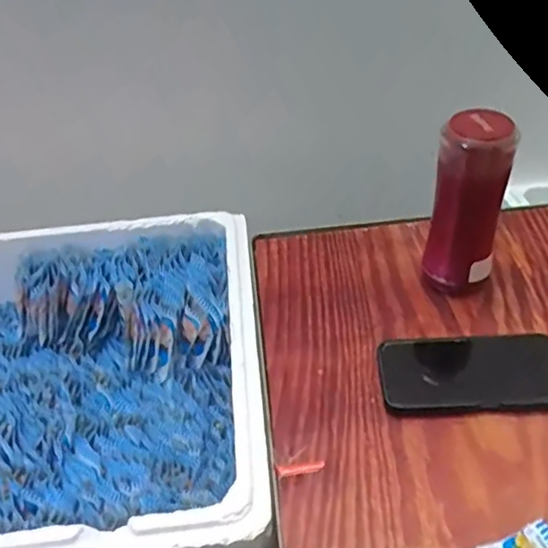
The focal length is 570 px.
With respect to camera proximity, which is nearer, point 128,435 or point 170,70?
point 170,70

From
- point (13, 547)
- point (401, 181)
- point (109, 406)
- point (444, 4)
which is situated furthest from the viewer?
point (401, 181)

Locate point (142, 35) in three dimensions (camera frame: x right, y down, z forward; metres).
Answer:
(-0.106, -0.193, 0.464)

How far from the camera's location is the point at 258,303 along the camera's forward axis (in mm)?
629

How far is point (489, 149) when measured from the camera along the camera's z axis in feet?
1.684

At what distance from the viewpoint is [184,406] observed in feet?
2.162

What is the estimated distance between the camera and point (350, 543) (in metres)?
0.431

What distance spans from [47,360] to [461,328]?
0.504 m

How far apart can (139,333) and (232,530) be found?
280mm

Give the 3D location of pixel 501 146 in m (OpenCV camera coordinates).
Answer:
(0.202, -0.113, 0.509)

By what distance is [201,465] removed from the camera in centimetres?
60.0

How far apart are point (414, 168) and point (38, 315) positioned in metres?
0.645

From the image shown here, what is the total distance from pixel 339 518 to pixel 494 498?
122mm

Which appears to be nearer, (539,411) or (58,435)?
(539,411)

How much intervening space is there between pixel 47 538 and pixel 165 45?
16.44 inches

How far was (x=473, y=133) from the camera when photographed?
51.1 centimetres

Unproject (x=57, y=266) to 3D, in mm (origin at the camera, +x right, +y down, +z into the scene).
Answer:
(-268, -9, 710)

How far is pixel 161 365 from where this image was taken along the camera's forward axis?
69.1 centimetres

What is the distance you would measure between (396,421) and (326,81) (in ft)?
1.560

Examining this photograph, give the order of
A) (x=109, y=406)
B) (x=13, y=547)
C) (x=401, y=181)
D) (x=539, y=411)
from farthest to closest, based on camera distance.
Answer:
(x=401, y=181)
(x=109, y=406)
(x=539, y=411)
(x=13, y=547)

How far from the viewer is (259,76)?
70.0 centimetres

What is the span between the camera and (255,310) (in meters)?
0.616
